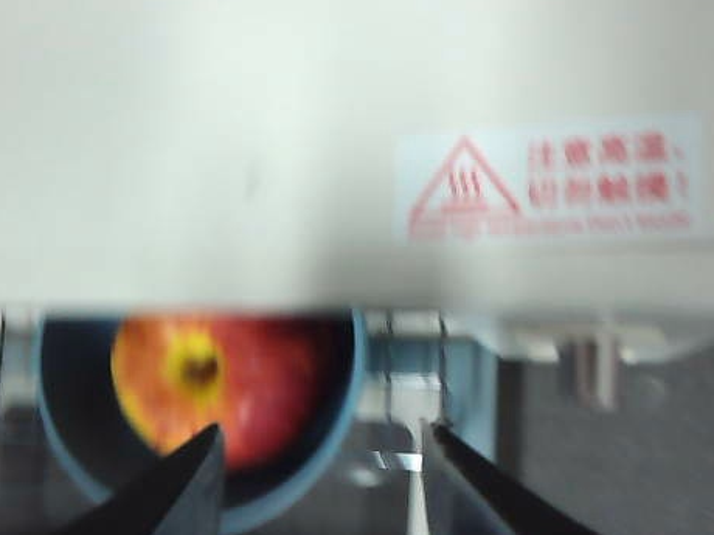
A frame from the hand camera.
farther from camera (the spot at pixel x=309, y=434 vs the spot at pixel x=429, y=24) ... the spot at pixel x=309, y=434
the spot at pixel x=558, y=258 depth estimate ... 0.130 metres
distance from camera to the spot at pixel x=185, y=37 ... 0.157 metres
distance from the spot at pixel x=528, y=247 to the spot at pixel x=429, y=24 ... 0.049 metres
the spot at pixel x=528, y=247 range from camera ... 0.131 metres
the spot at pixel x=488, y=134 distance to camera ... 0.136 metres
measured depth of the spot at pixel x=270, y=134 ... 0.148 metres
